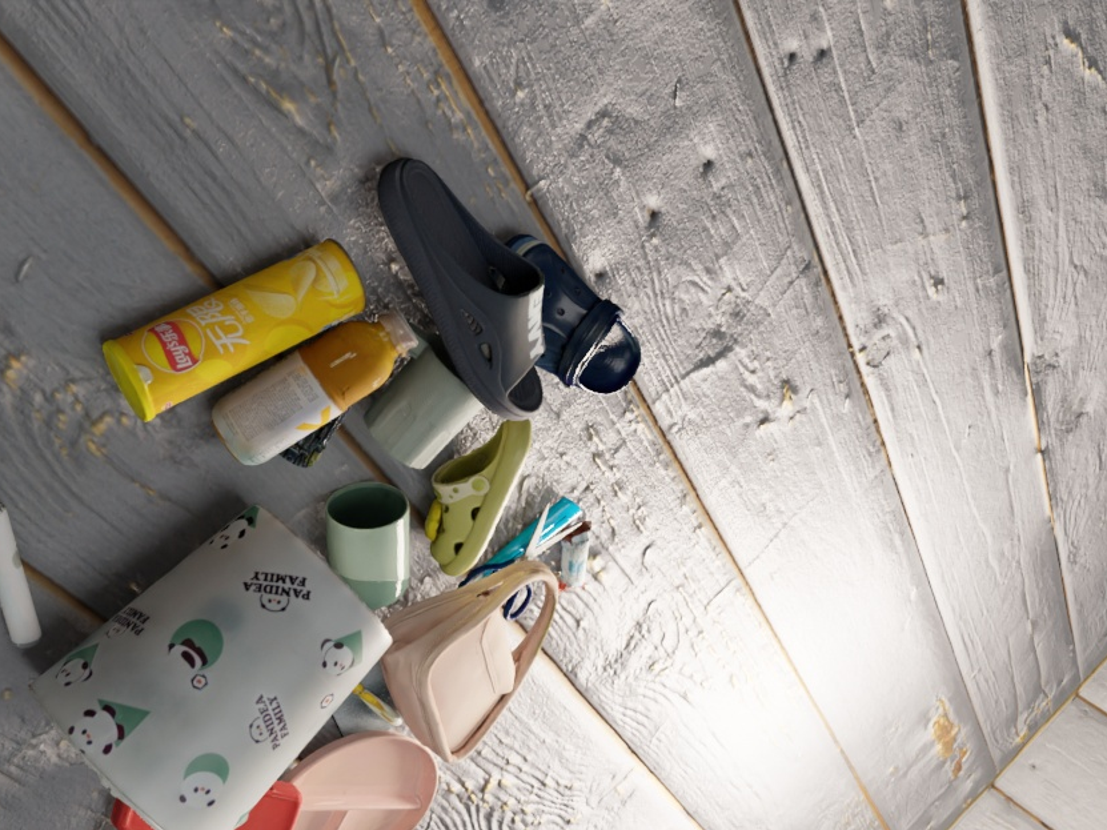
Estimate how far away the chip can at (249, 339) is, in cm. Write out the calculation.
Opposite edges: (117, 386), (354, 268)
Actual size across the line of sight ≈ 22.0 cm
Apparent size = √((354 − 117)² + (386 − 268)²) = 265 px
Focal length ≈ 1220 px
Depth = focal length × actual size ÷ apparent size = 1220 × 22.0 ÷ 265 = 101.3 cm
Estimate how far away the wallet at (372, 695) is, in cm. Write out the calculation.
Opposite edges: (333, 719), (402, 719)
Actual size across the line of sight ≈ 7.8 cm
Apparent size = 402 − 333 = 69 px
Depth = focal length × actual size ÷ apparent size = 1220 × 7.8 ÷ 69 = 137.9 cm
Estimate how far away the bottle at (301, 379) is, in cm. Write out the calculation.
Opposite edges: (223, 443), (408, 326)
Actual size across the line of sight ≈ 19.2 cm
Apparent size = √((408 − 223)² + (443 − 326)²) = 219 px
Depth = focal length × actual size ÷ apparent size = 1220 × 19.2 ÷ 219 = 107.0 cm
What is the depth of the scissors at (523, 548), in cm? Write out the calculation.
Opposite edges: (579, 505), (504, 615)
Actual size across the line of sight ≈ 15.2 cm
Apparent size = √((579 − 504)² + (615 − 505)²) = 133 px
Depth = focal length × actual size ÷ apparent size = 1220 × 15.2 ÷ 133 = 139.4 cm
